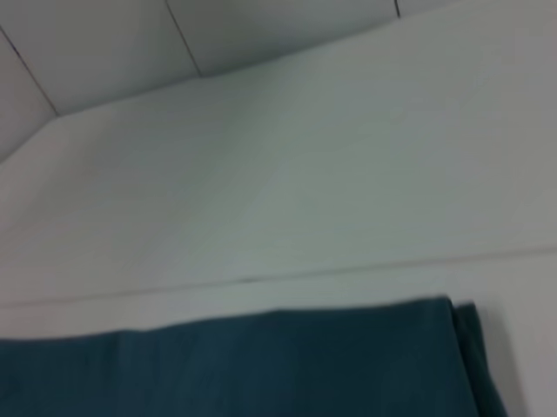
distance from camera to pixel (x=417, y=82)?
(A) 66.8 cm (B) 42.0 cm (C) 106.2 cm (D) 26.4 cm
(A)

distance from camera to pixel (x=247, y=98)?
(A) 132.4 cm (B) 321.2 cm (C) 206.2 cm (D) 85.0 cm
(D)

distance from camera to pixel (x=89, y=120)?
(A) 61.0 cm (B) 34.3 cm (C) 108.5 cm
(C)

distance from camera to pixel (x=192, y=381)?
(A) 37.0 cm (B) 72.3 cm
(A)

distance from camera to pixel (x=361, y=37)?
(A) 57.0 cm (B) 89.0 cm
(B)

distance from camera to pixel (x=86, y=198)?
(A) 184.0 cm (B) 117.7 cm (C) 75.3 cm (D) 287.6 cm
(C)

